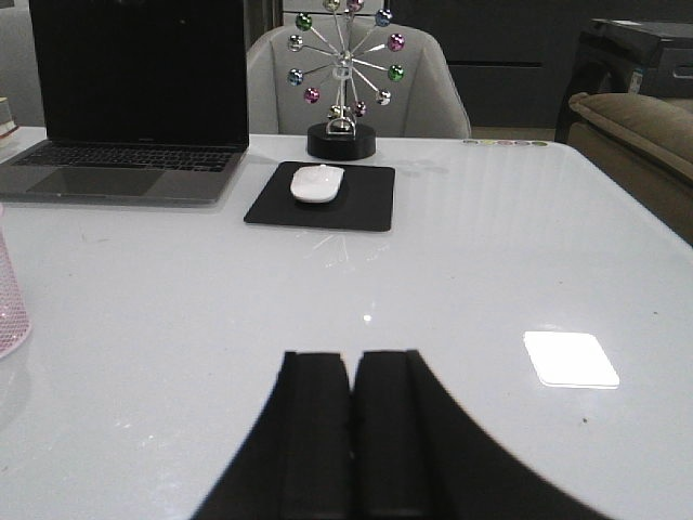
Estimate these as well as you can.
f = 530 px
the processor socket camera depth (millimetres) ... not in the image
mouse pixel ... [316, 182]
